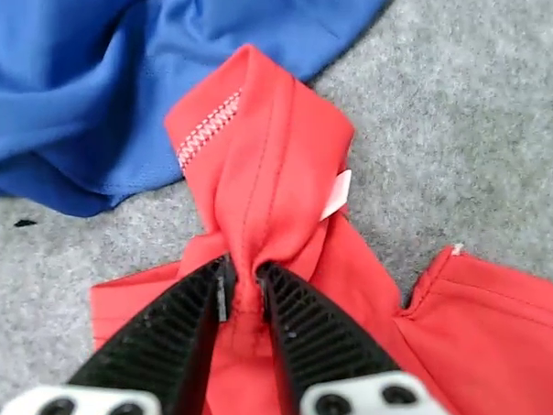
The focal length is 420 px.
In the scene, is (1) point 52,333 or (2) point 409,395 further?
(1) point 52,333

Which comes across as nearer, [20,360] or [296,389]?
[296,389]

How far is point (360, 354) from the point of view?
3.53 inches

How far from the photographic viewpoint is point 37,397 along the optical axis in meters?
0.072

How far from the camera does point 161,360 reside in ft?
0.287

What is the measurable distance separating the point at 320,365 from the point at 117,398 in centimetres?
3.9

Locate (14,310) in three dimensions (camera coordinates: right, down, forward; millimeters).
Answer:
(-120, 47, 188)

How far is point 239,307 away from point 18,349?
125mm

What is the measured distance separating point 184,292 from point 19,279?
0.393ft

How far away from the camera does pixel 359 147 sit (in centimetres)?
19.1

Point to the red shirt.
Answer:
[272,167]

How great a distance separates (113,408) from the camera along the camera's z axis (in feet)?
0.230

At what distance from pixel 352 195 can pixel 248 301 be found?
0.271 feet

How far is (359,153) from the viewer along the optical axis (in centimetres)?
19.1

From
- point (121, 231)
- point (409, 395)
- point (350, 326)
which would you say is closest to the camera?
point (409, 395)

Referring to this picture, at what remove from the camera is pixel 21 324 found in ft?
0.618

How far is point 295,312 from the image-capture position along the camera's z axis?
105mm

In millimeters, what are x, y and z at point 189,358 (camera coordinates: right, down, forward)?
(-19, 32, 89)
